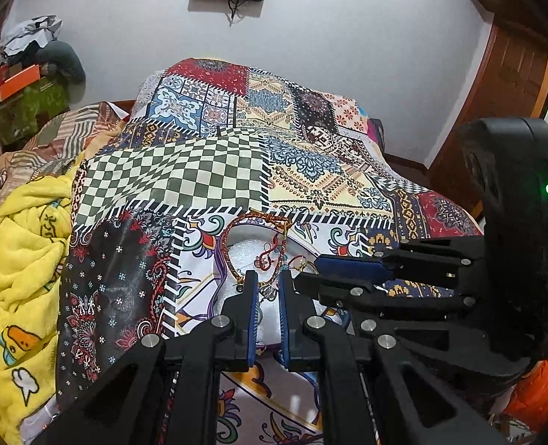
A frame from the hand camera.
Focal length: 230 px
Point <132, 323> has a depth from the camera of 14.6 centimetres.
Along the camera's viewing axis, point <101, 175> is 23.6 centimetres out.
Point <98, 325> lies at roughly 13.3 centimetres from the camera.
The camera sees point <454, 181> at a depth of 154.5 centimetres.
